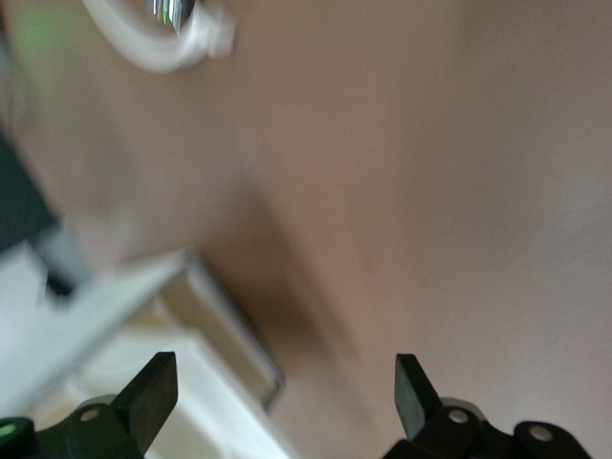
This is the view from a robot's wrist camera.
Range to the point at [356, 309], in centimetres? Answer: Around 42.6 centimetres.
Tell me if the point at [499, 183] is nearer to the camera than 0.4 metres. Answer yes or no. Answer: Yes.
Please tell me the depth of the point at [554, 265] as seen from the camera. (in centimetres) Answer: Around 27.4 centimetres.
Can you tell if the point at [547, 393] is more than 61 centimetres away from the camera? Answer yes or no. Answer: No.
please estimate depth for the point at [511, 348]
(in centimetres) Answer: Around 34.0 centimetres.
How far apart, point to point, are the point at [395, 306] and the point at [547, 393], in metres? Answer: Around 0.160 metres.
